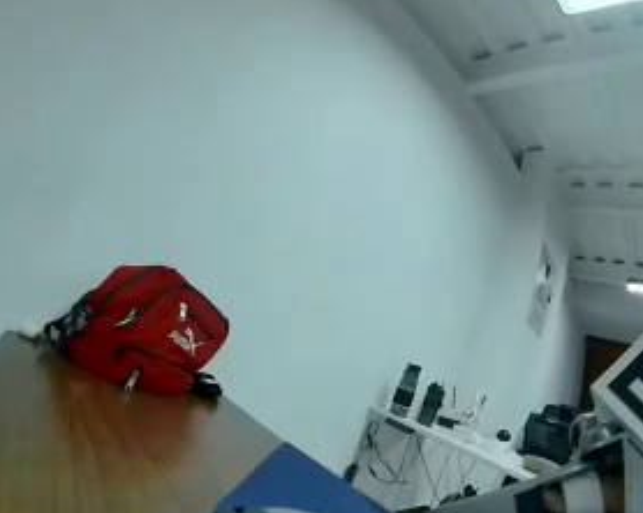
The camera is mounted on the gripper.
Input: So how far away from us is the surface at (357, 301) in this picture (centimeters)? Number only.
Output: 147.1
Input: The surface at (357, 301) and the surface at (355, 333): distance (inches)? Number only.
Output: 5.4
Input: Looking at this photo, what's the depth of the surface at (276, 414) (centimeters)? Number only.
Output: 120.4
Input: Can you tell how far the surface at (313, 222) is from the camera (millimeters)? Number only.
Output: 1312
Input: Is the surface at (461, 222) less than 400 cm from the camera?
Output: yes
